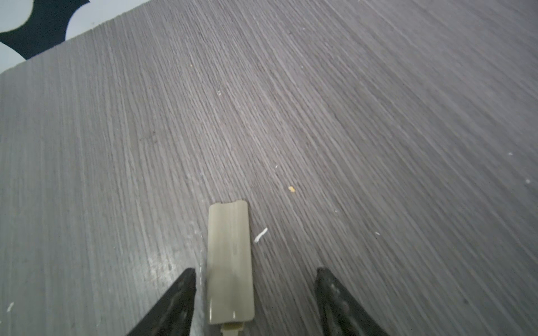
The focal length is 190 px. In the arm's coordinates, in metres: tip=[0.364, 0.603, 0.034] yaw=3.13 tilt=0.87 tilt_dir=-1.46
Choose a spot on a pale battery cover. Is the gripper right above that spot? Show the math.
Pale battery cover: at (230, 255)
Going straight down, the gripper lands at: (257, 276)
Gap right in the picture: about -0.014 m
Gap up in the picture: about 0.010 m
Picture right, in the arm's axes = (cos(yaw), sin(yaw)) = (cos(3.13), sin(3.13)) = (-1.000, 0.012)
Picture up, in the arm's axes = (-sin(yaw), cos(yaw)) = (-0.012, -1.000)
Move = gap right * picture right + gap up * picture up = -0.014 * (-1.000, 0.012) + 0.010 * (-0.012, -1.000) = (0.014, -0.010) m
New position = tip + move = (0.364, 0.603) + (0.014, -0.010) = (0.378, 0.593) m
Length of the move = sqrt(0.014^2 + (-0.010)^2) = 0.017 m
Lined up (within 0.02 m)? 0.017 < 0.02, so yes
